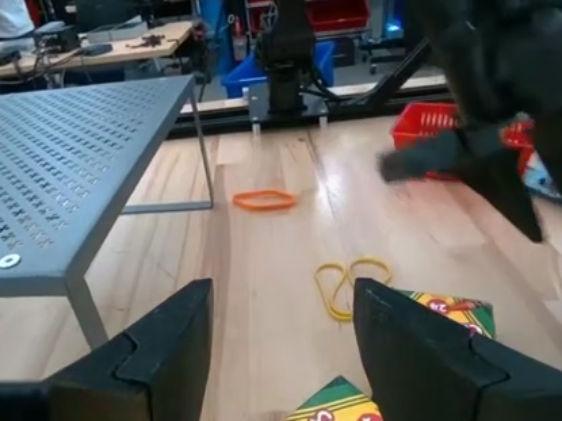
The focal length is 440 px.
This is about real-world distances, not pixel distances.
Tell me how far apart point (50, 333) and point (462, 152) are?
354 millimetres

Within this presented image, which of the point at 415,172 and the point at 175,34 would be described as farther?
the point at 175,34

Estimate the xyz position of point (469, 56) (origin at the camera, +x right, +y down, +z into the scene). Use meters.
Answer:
(0.115, -0.095, 0.282)

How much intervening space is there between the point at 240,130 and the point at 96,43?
1.546m

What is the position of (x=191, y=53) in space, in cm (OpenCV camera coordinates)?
(-46.3, -80.5, 224.2)

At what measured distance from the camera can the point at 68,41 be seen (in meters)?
1.862

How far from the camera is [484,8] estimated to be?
0.911 ft

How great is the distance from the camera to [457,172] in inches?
11.22

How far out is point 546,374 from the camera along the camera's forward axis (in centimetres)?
6.3

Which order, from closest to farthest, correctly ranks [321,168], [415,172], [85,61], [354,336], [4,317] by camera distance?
[415,172]
[354,336]
[4,317]
[321,168]
[85,61]

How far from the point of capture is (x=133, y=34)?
2.010 meters

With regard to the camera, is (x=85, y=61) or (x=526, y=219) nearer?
(x=526, y=219)

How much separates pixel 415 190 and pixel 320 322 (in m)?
0.237

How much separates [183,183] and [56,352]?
0.958 ft

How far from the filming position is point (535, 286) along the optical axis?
1.230 ft

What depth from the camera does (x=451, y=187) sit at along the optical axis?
522mm

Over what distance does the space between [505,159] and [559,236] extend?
198 millimetres

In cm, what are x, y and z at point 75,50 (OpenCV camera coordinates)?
(-89.9, -69.7, 185.7)

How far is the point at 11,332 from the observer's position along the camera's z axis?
369mm

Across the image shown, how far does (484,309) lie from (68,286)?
10.80 inches

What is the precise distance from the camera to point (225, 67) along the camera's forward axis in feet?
11.210

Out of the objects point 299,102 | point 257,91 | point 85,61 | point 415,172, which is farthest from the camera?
point 85,61

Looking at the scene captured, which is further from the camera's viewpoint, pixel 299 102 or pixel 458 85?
pixel 299 102
